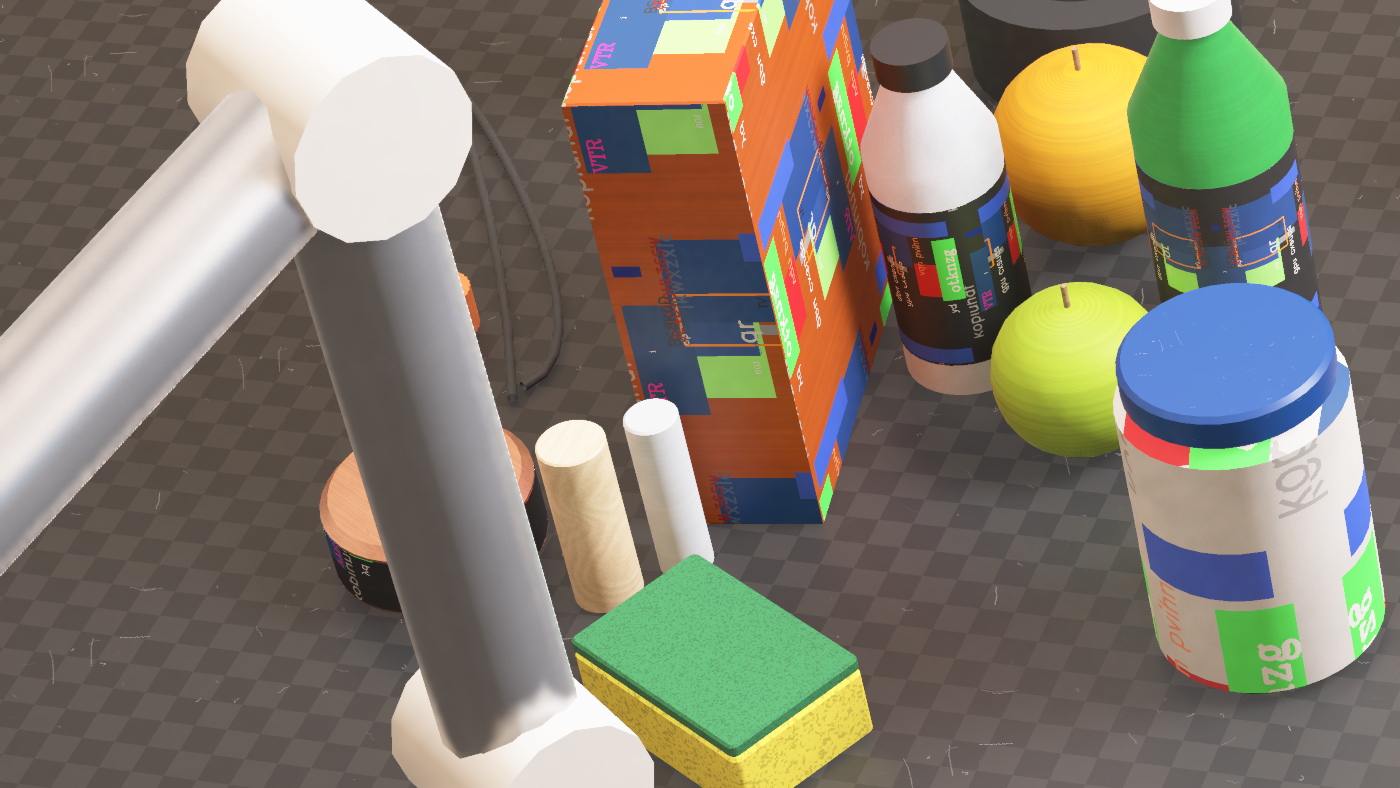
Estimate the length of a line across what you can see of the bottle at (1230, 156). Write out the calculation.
Physical size ≈ 6.0 cm
Endpoints: (1137, 172), (1295, 146)
Size in pixels = √((1295 - 1137)² + (172 - 146)²) = 160 px
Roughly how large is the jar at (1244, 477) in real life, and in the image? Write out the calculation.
Physical size ≈ 15.0 cm
Endpoints: (1214, 285), (1278, 692)
Size in pixels = √((1278 - 1214)² + (692 - 285)²) = 412 px
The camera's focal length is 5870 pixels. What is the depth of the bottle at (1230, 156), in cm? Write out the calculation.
Depth = focal length · physical size / size in pixels = 5870 · 6.0 / 160 = 220.1 cm
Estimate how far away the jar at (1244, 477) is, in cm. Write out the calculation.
Depth = focal length · physical size / size in pixels = 5870 · 15.0 / 412 = 213.7 cm
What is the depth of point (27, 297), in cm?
247.1
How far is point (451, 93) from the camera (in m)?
1.785
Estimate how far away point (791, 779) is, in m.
2.140
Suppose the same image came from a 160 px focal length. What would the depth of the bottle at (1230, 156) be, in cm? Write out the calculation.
Depth = focal length · physical size / size in pixels = 160 · 6.0 / 160 = 6.0 cm
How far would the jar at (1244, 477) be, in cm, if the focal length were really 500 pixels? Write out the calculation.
Depth = focal length · physical size / size in pixels = 500 · 15.0 / 412 = 18.2 cm
